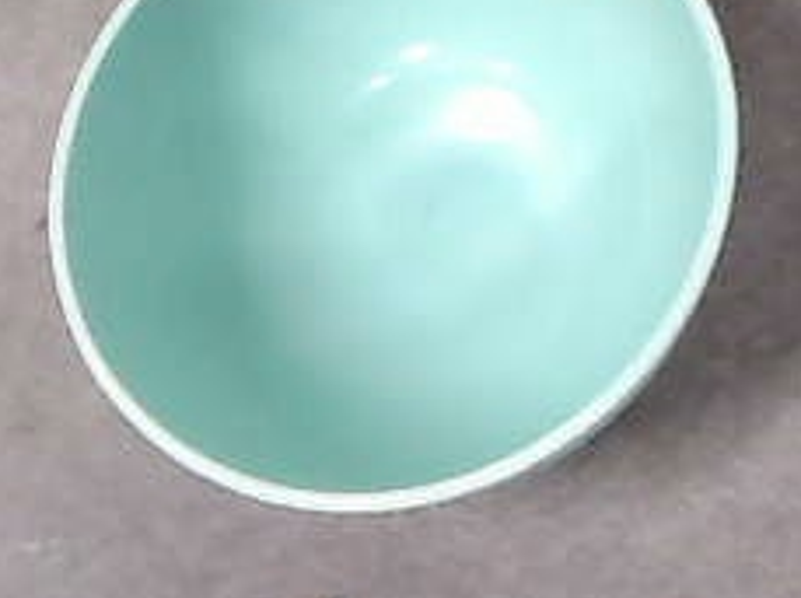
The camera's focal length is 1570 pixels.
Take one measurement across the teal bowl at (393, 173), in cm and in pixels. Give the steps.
Physical size ≈ 12.1 cm
Opposite edges: (54, 176), (732, 176)
Size in pixels = 732 - 54 = 678 px
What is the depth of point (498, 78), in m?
0.314
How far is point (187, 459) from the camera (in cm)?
26.5
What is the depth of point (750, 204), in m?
0.300
